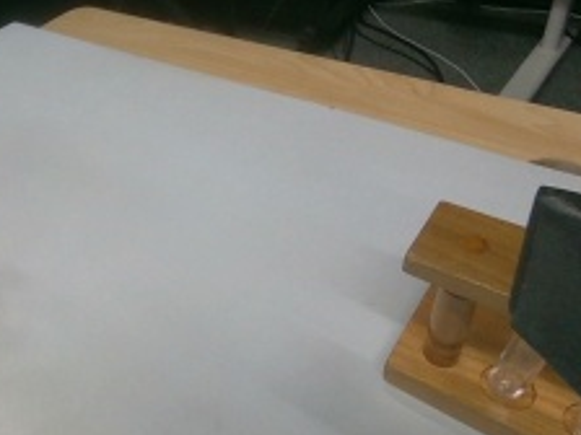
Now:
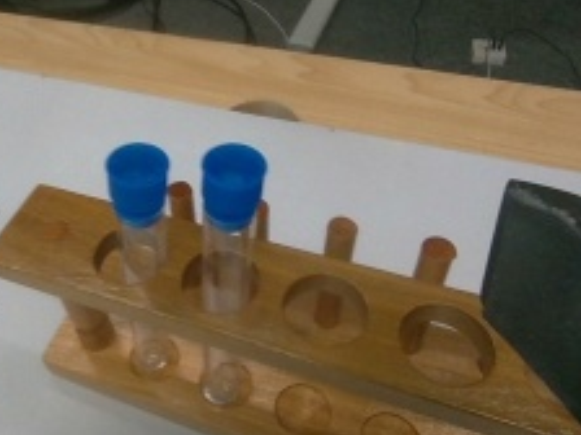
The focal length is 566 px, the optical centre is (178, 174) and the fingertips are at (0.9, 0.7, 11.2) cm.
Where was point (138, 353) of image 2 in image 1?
[489, 377]
